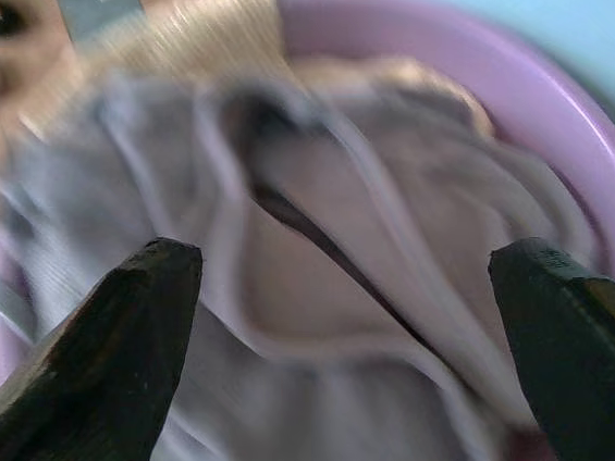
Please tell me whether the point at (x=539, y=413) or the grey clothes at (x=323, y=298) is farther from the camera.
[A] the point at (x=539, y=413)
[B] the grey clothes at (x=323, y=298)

B

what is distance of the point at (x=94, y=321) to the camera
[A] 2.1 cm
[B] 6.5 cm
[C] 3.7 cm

B

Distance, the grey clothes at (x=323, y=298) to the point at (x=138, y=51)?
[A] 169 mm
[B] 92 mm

A

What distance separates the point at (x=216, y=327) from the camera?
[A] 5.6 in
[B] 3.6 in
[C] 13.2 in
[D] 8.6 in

A

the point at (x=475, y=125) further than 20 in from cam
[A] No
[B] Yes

A

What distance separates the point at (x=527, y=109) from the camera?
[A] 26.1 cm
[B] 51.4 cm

A

